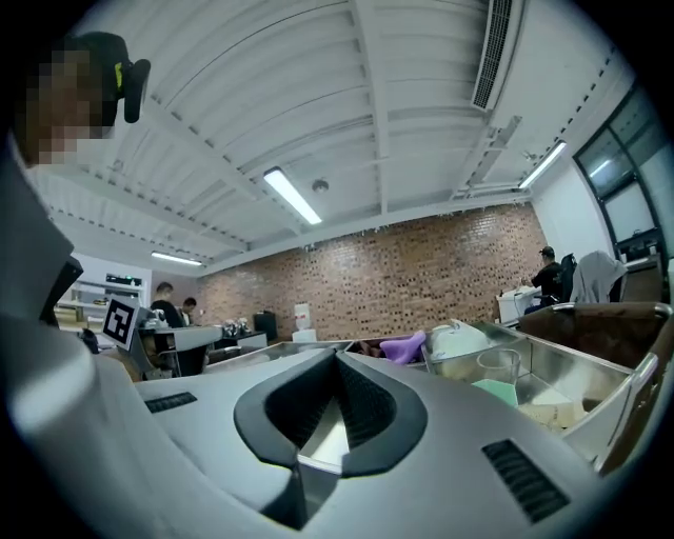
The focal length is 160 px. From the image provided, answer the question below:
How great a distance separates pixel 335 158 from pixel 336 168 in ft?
0.747

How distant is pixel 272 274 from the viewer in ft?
14.240

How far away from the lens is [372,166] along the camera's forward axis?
243.2 centimetres

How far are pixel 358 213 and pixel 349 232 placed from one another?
0.573 metres

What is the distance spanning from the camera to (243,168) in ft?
6.860

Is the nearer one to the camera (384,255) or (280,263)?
(384,255)

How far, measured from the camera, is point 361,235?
3.685 m

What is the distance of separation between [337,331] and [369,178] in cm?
327.0

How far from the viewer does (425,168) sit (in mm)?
2401

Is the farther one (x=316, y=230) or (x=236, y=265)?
(x=236, y=265)

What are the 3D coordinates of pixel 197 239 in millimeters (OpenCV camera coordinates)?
(-3919, -1033, 3869)

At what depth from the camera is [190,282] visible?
18.891ft

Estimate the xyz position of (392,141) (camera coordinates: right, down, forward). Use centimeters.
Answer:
(92.0, -195.7, 185.8)

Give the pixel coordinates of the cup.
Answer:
(497,366)

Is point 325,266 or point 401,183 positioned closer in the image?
point 401,183

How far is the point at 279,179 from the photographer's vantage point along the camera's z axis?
1787 mm

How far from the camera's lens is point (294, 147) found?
1.924 meters

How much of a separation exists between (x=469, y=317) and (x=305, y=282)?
391.3cm
